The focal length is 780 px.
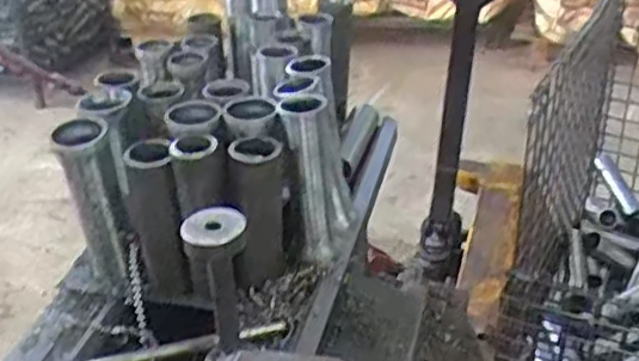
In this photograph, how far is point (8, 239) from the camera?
243.3 cm

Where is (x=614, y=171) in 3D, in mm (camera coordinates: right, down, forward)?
(725, -22, 1929)

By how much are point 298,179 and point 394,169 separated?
185.9 cm

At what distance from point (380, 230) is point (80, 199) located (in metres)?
1.616

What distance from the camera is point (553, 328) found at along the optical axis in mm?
1400

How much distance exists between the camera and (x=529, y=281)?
1.350 meters

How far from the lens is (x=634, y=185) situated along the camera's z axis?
198.4 centimetres

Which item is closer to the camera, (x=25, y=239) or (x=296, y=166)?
(x=296, y=166)

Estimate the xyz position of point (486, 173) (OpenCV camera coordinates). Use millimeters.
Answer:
(353, -14, 1651)

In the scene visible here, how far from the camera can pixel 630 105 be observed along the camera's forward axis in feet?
6.225

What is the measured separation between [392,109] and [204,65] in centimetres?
186.0

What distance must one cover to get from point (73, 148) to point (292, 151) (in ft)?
0.699

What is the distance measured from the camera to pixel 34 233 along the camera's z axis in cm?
240.6

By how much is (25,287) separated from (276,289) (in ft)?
5.245

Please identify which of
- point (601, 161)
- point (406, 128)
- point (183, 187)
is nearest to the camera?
point (183, 187)

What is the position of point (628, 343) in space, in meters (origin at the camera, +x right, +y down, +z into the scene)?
(0.546, 0.288, 1.386)

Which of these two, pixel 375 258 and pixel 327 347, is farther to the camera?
pixel 375 258

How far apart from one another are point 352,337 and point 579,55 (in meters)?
1.222

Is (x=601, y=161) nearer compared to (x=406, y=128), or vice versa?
(x=601, y=161)

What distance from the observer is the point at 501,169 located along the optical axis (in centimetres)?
163.4

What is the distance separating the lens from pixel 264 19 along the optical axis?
1.014m

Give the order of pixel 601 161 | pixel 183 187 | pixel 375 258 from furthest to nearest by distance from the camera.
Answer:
1. pixel 601 161
2. pixel 375 258
3. pixel 183 187

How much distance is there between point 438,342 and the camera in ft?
3.742
